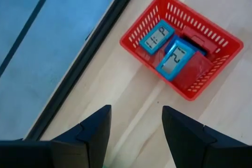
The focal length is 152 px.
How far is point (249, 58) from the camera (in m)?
0.26
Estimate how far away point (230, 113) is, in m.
0.26
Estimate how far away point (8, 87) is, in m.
1.44
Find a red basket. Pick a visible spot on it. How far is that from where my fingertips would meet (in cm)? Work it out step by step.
Where the fingertips would meet: pixel (136, 112), depth ≈ 11.0 cm
Red basket: pixel (214, 70), depth ≈ 22.6 cm
Ahead = object depth − fingertip depth = 22.6 − 11.0 = 11.6 cm
Right of the fingertips ≈ 12.9 cm
Down from the fingertips ≈ -4.2 cm
Straight-line distance = √(ahead² + right² + down²) = √(11.6² + 12.9² + (-4.2)²) = 17.8 cm
